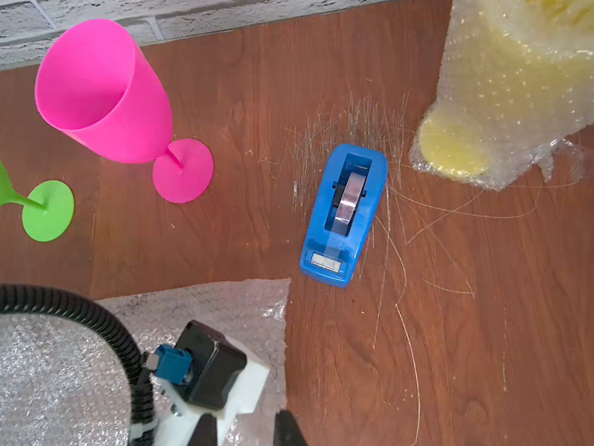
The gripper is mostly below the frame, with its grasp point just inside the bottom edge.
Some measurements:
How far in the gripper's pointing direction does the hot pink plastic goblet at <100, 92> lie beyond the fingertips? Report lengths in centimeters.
Approx. 24.4 cm.
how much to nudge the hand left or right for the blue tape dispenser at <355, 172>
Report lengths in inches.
Right: 3.7 in.
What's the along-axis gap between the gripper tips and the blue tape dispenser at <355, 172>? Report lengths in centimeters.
Approx. 23.8 cm.
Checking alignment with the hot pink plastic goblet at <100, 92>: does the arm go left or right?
Left.
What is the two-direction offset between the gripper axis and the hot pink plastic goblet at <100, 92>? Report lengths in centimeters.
Left: 12.8 cm; up: 6.8 cm.
